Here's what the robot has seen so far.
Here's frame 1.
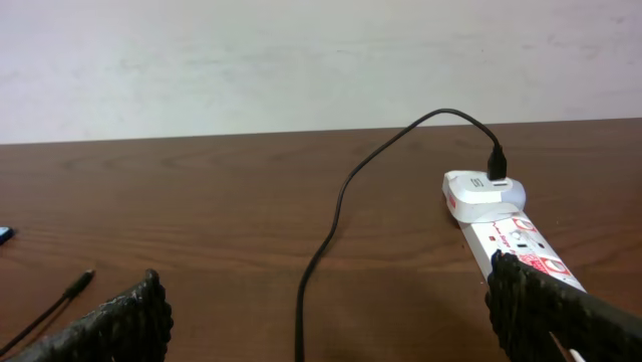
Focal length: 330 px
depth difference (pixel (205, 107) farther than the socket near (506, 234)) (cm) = 31.5
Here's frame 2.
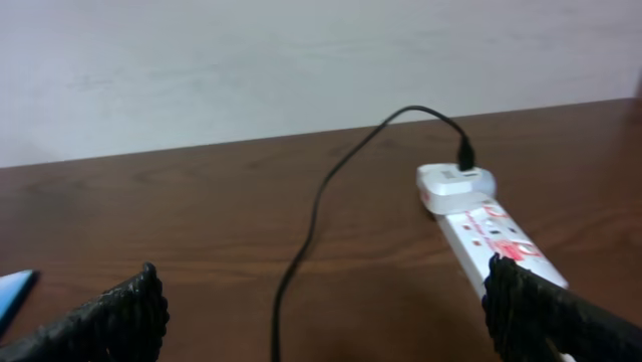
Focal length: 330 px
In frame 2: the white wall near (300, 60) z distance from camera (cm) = 55.4
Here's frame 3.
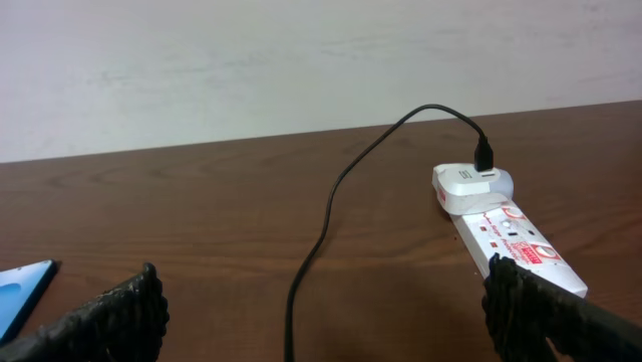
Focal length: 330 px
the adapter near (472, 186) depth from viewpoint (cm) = 31.4
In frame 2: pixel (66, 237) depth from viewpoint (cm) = 43.2
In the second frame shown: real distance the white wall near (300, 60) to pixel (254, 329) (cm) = 43.2
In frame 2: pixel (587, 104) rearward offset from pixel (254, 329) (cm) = 30.4
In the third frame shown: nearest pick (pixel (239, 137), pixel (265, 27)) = pixel (265, 27)
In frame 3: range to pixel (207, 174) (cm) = 53.4
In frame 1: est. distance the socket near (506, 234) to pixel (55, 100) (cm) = 80.0
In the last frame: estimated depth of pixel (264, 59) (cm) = 55.7
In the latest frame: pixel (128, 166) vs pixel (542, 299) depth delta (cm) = 53.0
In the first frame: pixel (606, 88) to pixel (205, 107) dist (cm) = 70.3
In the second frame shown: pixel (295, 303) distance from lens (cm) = 29.4
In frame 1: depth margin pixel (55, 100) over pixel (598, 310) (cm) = 57.7
